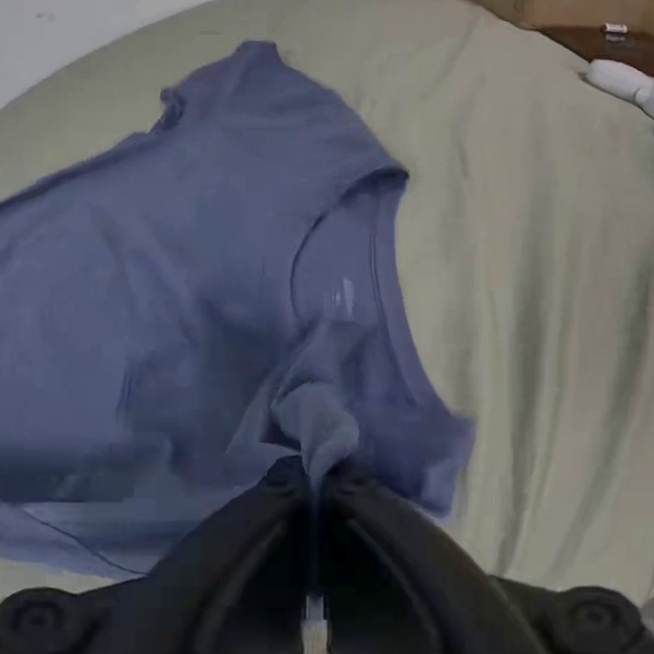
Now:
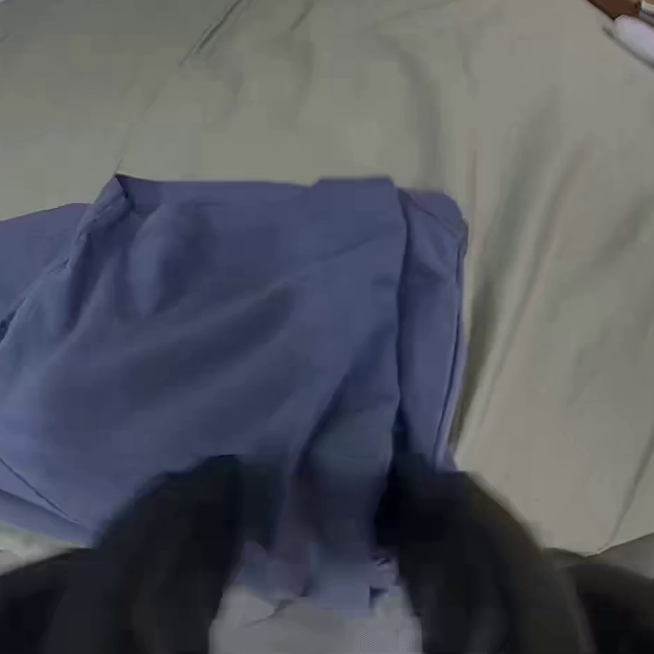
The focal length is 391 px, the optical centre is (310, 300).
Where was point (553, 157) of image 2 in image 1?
[562, 255]
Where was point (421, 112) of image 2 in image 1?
[433, 237]
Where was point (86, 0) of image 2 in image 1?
[74, 124]
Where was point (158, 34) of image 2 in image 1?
[158, 170]
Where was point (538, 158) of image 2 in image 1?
[549, 260]
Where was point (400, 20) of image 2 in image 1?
[391, 123]
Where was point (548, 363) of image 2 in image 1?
[580, 467]
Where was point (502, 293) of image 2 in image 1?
[533, 415]
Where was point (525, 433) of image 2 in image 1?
[566, 531]
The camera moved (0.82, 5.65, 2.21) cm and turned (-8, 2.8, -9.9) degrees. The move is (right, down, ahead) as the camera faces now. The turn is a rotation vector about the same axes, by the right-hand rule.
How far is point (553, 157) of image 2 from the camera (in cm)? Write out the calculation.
Match in image 1: (562, 255)
Lens distortion: too large to triangulate
Depth by eye ≈ 20.5 cm
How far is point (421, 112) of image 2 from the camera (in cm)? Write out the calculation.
Match in image 1: (433, 237)
Lens distortion: too large to triangulate
Depth by eye ≈ 22.5 cm
